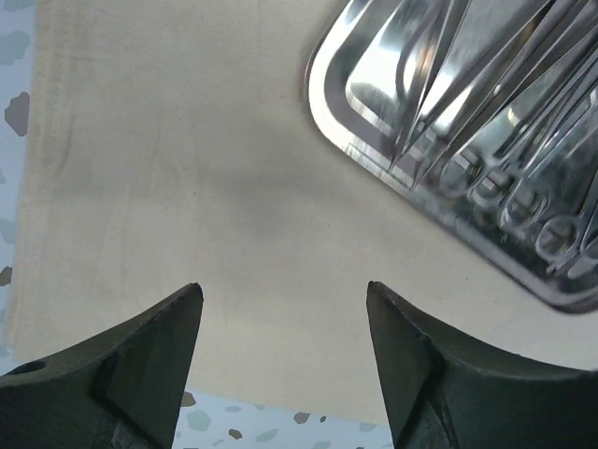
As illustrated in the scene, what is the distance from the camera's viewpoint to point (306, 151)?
19.3cm

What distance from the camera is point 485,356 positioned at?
0.244 ft

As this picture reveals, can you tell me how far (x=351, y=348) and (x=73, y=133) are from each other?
214 mm

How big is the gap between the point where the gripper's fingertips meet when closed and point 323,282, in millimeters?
87

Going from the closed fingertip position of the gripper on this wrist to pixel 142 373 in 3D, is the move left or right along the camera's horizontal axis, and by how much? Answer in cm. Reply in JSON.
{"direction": "left", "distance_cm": 3.3}

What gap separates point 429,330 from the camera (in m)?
0.093

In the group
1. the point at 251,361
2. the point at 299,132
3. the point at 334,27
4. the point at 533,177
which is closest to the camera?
the point at 334,27

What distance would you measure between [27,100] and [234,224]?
0.372ft

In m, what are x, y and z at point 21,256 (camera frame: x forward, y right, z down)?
(0.201, -0.159, 0.016)

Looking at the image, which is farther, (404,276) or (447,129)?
(404,276)

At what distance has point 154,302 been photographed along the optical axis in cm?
22.4

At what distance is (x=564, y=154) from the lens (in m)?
0.210

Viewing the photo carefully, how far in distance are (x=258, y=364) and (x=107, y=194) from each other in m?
0.149

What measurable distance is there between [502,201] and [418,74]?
96 millimetres

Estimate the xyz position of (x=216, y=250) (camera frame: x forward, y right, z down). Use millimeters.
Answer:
(213, -52, 13)

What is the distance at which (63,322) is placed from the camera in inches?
8.77

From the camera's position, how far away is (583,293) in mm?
260

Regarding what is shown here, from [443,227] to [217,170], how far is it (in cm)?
13.9

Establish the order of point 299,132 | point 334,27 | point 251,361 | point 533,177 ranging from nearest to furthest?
point 334,27 → point 299,132 → point 533,177 → point 251,361

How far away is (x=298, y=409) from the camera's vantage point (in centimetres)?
28.2

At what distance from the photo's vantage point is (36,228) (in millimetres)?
195

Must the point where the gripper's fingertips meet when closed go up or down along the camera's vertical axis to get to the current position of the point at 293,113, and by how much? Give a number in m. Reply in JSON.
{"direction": "up", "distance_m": 0.082}

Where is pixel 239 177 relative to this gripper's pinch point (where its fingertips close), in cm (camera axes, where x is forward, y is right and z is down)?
(4.7, -2.7, -5.1)

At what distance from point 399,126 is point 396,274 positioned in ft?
0.310

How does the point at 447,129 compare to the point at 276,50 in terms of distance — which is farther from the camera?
the point at 447,129

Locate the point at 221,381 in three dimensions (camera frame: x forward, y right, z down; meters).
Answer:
(0.260, -0.060, 0.110)

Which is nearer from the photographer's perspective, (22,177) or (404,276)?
(22,177)
